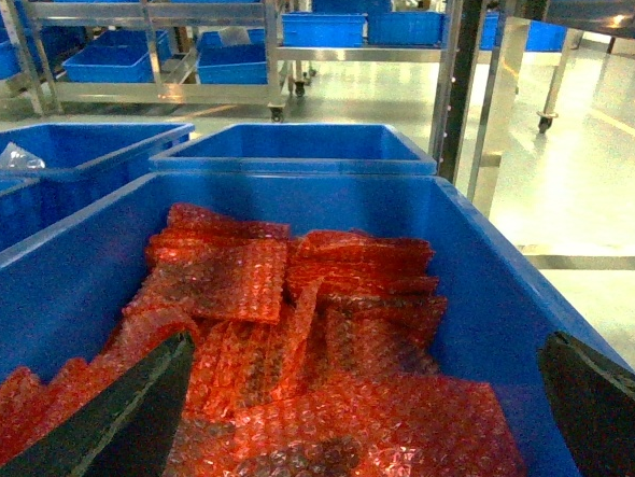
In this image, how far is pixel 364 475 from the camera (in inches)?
8.24

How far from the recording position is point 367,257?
1.419 ft

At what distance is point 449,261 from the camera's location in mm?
400

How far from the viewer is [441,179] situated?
0.50m

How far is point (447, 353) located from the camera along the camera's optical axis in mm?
380

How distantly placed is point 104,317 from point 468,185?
643 mm

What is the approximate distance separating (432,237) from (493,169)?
360mm

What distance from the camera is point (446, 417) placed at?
9.43 inches

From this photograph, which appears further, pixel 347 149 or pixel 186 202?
pixel 347 149

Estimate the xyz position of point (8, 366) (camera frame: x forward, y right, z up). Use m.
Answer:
(0.269, -0.192, -0.080)

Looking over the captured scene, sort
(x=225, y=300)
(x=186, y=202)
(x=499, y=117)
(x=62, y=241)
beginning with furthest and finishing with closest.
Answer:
(x=499, y=117) → (x=186, y=202) → (x=225, y=300) → (x=62, y=241)

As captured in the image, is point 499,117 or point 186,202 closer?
point 186,202

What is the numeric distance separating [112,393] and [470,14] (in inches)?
30.02

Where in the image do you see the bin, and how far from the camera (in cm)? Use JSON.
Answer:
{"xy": [477, 248], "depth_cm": 33.3}

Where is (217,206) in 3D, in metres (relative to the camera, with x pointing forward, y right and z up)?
(0.517, -0.118, 0.038)

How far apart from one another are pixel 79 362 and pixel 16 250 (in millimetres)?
88

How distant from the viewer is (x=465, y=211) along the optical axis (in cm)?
38.5

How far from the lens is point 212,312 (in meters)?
0.36
